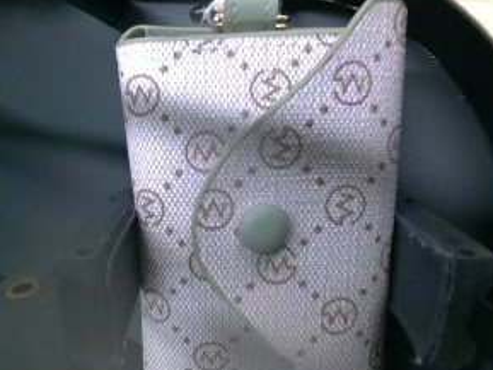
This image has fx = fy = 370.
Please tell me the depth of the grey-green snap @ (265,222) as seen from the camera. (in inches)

3.0

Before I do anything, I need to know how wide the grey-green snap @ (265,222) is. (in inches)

0.4

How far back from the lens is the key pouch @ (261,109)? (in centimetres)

7.3

